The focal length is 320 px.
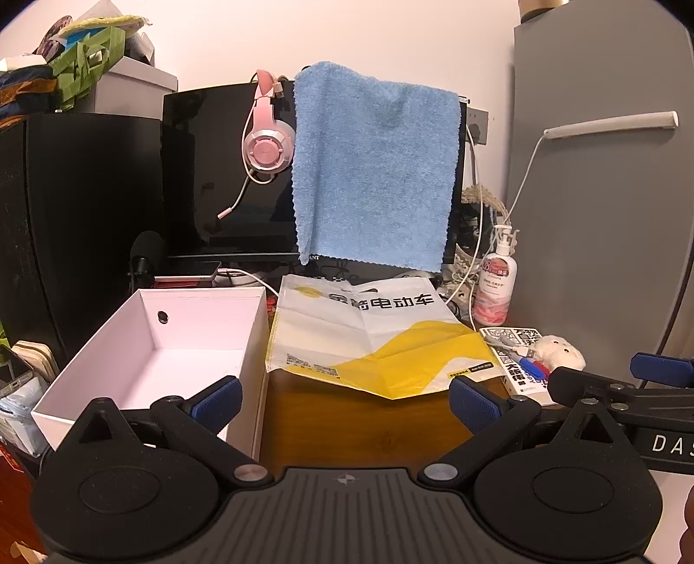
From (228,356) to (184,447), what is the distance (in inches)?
16.43

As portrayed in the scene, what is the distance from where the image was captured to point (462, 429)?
355 millimetres

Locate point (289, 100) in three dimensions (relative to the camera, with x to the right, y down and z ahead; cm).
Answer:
(-9.6, -33.8, 45.4)

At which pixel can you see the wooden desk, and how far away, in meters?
(359,416), 0.377 meters

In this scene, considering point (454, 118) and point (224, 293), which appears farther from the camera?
point (454, 118)

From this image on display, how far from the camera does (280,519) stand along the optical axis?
1.81 inches

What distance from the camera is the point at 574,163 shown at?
0.398m

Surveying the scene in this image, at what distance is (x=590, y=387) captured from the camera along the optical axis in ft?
0.366

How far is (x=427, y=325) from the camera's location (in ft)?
1.605

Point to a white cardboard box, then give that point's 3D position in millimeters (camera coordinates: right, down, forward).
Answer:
[160,342], at (-301, 62, 458)

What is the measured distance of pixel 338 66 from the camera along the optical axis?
448mm

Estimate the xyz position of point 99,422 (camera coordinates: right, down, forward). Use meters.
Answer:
(-0.075, 0.036, 0.072)

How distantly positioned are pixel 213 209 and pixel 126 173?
188mm

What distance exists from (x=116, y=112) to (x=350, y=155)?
43.0 cm

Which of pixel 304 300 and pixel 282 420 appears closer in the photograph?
pixel 282 420

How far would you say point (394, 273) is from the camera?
688 millimetres

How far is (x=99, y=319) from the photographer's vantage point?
0.403m

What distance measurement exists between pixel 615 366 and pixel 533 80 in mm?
543
